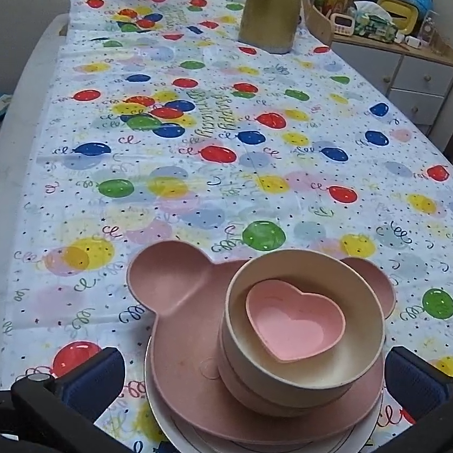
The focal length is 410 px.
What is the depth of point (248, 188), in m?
0.519
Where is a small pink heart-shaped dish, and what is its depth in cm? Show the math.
Location: (297, 324)
Edge pixels: (277, 280), (315, 355)
Apparent size = √((315 - 277)² + (355 - 280)²) = 84 px
True size ≈ 6.4 cm
Distance = focal length × true size / apparent size = 410 × 6.4 / 84 = 31.2 cm
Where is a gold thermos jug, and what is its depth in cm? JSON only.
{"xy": [270, 16], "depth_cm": 82.7}
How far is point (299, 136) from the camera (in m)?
0.636
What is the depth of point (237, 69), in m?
0.780
